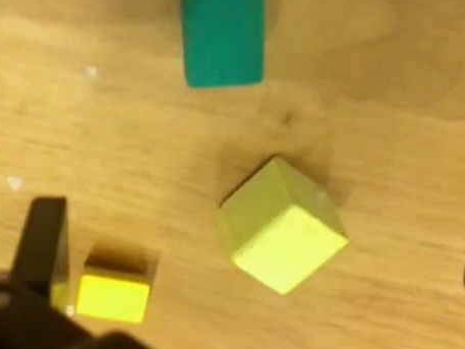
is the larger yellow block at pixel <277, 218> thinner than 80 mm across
yes
